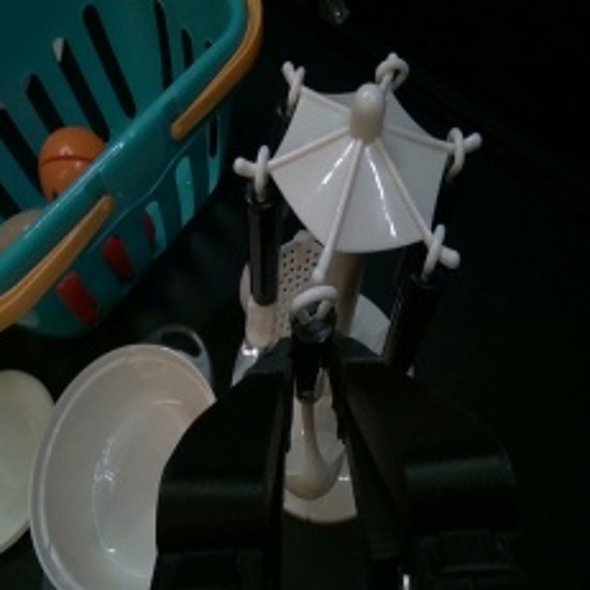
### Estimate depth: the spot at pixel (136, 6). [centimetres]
36.0

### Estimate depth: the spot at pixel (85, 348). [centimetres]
32.5

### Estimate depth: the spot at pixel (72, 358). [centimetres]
32.2

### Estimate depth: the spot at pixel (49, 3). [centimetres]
31.6

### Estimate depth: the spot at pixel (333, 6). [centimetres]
45.8

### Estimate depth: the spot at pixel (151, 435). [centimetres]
28.7

